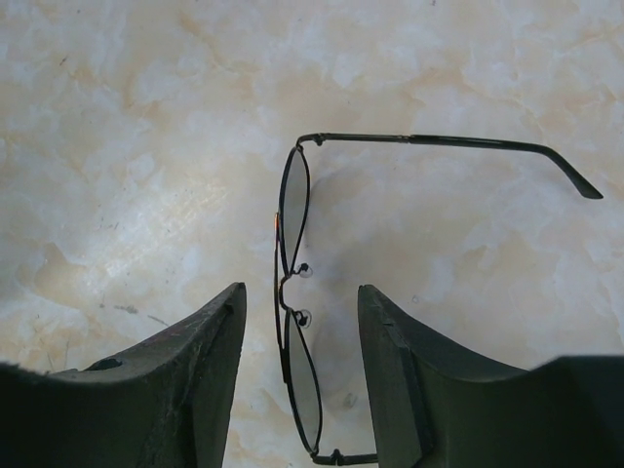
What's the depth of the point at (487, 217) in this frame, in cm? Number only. 20.2
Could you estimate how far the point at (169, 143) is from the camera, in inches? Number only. 8.8
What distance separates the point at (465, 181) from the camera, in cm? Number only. 20.5
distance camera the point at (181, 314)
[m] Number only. 0.210
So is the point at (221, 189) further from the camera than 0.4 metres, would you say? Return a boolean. false
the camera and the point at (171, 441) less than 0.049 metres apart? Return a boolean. false
